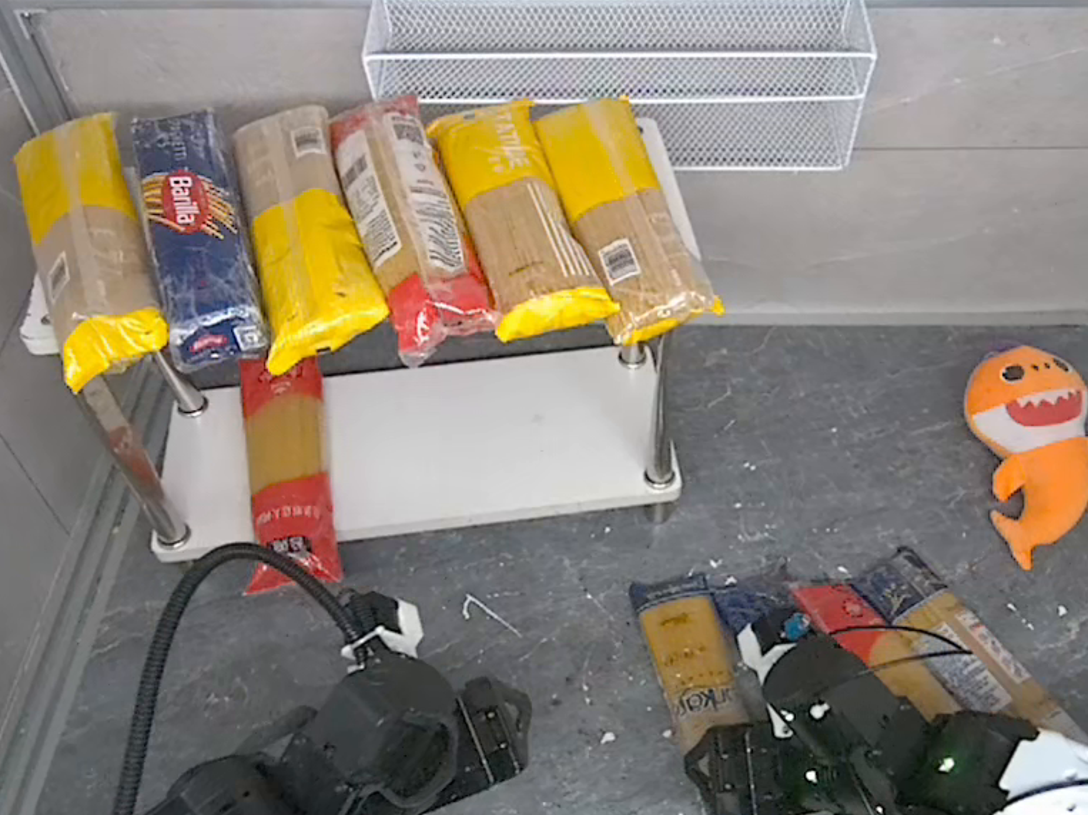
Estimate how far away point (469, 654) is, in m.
0.963
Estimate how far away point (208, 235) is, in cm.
74.3
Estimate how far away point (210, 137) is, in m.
0.840
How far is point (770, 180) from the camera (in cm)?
112.2
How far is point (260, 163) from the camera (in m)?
0.826
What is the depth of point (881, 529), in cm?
105.3
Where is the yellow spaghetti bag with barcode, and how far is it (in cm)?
(645, 265), 74.0 cm
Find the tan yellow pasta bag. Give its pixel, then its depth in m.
(318, 282), 0.729 m
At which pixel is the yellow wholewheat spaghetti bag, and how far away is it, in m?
(524, 232), 0.762 m
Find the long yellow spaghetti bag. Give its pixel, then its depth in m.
(107, 315), 0.699 m
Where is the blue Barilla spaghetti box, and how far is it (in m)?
(210, 292), 0.709 m
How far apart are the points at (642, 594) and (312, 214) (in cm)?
45.5
